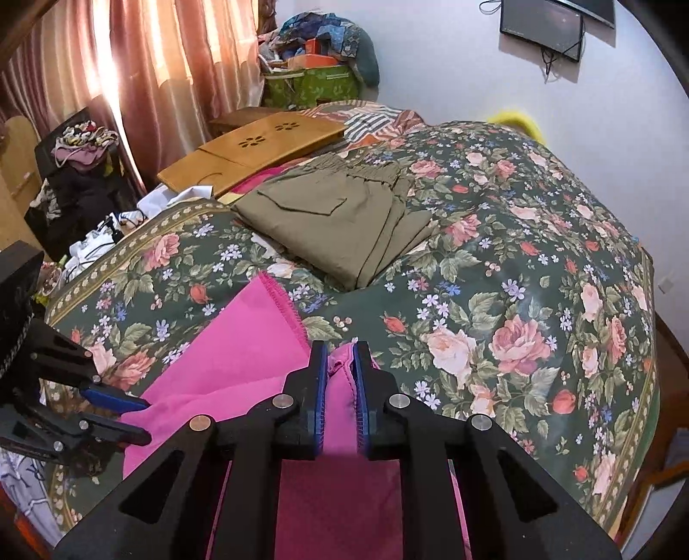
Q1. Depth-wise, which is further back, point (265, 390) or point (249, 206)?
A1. point (249, 206)

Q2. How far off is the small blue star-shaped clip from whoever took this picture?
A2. I don't see any small blue star-shaped clip in this image.

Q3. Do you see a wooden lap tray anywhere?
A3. yep

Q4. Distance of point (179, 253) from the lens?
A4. around 26.9 centimetres

